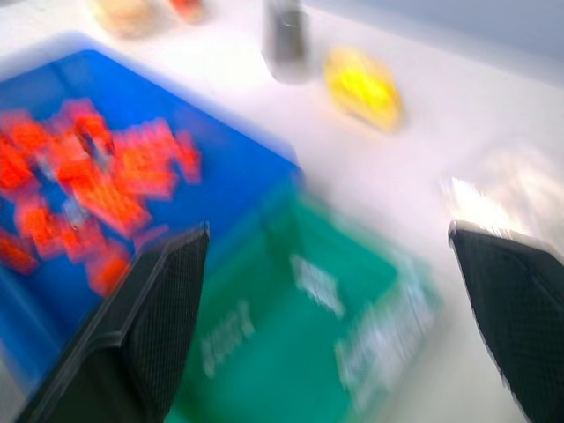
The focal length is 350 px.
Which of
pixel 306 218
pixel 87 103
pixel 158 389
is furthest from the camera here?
pixel 87 103

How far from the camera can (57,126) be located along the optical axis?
39.4 centimetres

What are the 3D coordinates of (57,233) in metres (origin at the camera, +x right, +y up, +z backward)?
(-0.195, -0.019, -0.304)

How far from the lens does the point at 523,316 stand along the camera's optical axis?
7.0cm

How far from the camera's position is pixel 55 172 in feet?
1.141

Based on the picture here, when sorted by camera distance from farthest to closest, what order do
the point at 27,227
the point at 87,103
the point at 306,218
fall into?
the point at 87,103, the point at 27,227, the point at 306,218

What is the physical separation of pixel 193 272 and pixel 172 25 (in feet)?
2.084

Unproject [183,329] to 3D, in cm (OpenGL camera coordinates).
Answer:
(-2.2, -2.7, -7.9)

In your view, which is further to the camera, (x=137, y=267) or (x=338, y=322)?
(x=338, y=322)

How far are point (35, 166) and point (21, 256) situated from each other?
0.112m

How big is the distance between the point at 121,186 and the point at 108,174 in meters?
0.024

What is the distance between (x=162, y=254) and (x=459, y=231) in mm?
80

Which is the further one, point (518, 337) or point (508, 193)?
point (508, 193)

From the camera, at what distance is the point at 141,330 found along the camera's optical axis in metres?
0.060

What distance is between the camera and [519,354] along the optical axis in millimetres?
72

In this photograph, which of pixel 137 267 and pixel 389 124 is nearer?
pixel 137 267

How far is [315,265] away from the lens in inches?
10.66

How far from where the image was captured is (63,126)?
1.294 feet

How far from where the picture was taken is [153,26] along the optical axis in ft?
1.959

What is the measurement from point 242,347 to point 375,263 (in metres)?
0.110

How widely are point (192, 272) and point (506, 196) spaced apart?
1.094 feet

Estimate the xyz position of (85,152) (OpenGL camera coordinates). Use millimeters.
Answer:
(-203, 63, -365)

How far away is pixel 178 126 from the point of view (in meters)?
0.357
